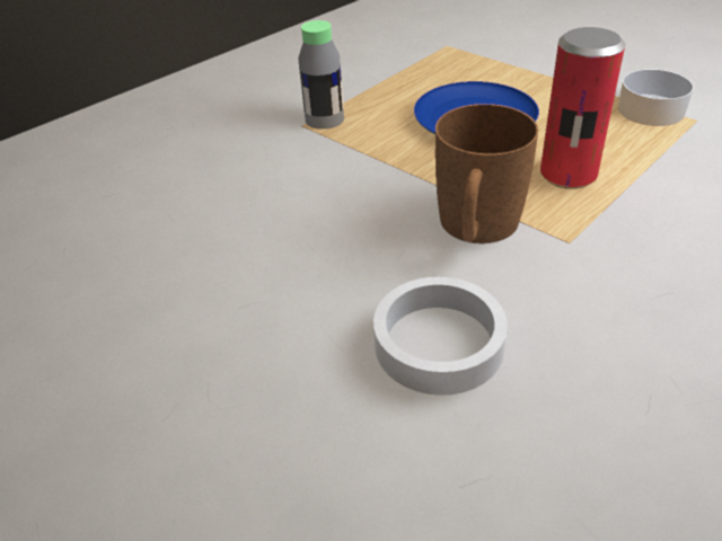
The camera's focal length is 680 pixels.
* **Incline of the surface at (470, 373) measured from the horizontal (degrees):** 89 degrees
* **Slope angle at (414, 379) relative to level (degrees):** 90 degrees
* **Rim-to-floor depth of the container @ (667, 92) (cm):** 2.9 cm
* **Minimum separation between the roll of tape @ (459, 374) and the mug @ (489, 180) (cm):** 4.0 cm
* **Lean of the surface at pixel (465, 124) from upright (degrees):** 1 degree
